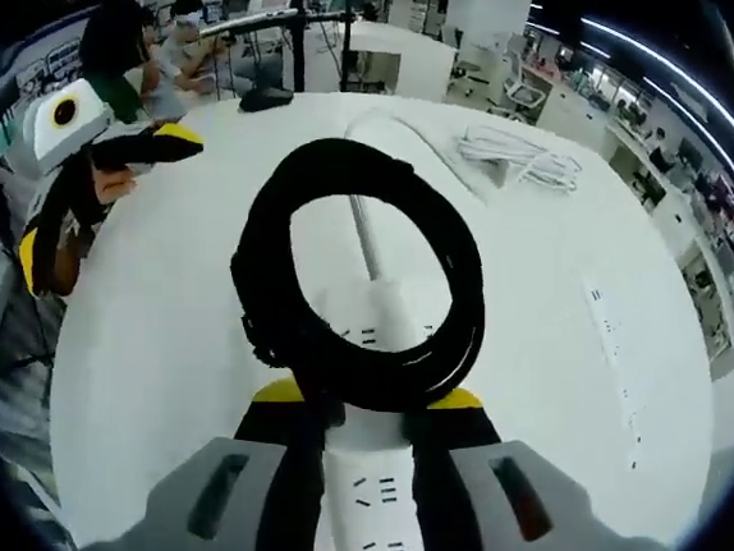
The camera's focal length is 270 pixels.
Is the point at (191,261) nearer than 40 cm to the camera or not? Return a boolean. true
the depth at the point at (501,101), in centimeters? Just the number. 246.2
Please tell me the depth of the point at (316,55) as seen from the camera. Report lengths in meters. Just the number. 1.259
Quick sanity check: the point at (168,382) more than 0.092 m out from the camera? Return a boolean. true
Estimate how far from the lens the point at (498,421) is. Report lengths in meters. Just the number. 0.168
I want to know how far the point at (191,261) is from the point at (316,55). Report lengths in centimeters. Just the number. 172.7
